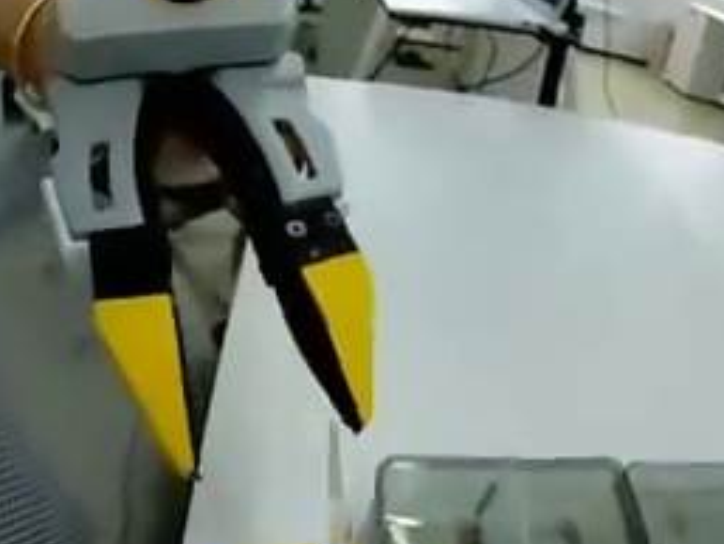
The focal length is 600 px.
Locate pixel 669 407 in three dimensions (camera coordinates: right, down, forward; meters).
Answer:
(0.200, 0.086, 0.344)

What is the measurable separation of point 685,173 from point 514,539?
0.606 metres

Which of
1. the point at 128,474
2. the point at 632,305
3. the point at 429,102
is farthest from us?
the point at 429,102

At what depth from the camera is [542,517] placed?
26.8 cm

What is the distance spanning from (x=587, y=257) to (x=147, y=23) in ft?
1.348

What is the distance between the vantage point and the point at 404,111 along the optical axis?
2.306 ft

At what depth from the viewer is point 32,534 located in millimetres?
201

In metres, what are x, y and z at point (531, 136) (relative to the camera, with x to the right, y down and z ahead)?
(0.205, -0.164, 0.690)

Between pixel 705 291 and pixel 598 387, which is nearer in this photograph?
pixel 598 387

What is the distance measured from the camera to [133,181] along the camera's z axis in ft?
0.525

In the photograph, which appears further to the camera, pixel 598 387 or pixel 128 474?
pixel 598 387

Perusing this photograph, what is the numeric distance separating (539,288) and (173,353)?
1.117 feet

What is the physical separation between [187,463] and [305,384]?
19.1 cm

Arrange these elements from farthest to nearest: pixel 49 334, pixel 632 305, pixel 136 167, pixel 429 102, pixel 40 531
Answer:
pixel 429 102 → pixel 632 305 → pixel 49 334 → pixel 40 531 → pixel 136 167

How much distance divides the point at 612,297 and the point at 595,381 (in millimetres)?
104

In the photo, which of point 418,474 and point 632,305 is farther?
point 632,305

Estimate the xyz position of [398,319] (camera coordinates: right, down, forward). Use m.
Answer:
(0.024, 0.031, 0.384)

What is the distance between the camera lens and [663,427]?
32.9 cm

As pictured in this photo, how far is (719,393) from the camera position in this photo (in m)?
0.358

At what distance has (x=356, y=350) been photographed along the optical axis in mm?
162

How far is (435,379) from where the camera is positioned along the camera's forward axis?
344mm

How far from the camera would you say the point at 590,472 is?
0.247m

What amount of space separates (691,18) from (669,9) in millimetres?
403
